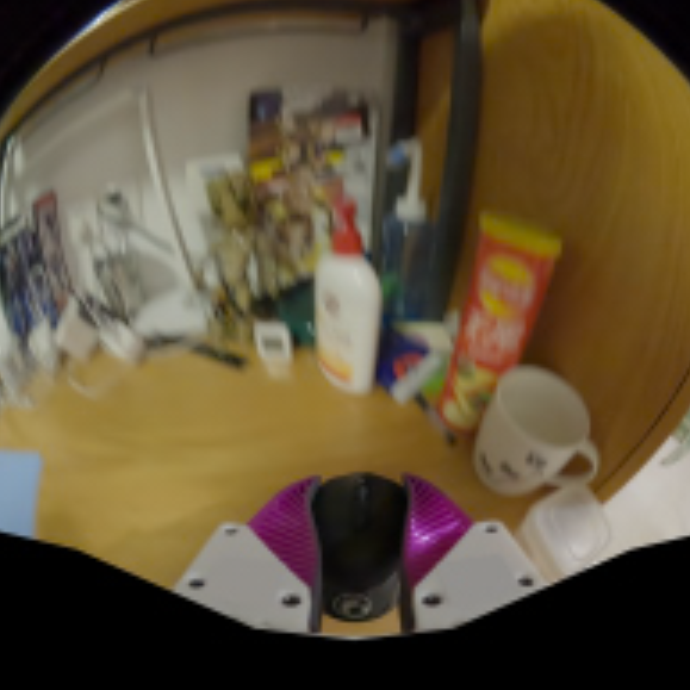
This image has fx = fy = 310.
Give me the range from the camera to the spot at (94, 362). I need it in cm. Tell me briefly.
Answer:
Close to 38.1 cm.
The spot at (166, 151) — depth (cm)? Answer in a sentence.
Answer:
The spot at (166, 151) sits about 37.8 cm away.
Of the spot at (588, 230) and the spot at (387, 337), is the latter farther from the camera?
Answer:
yes
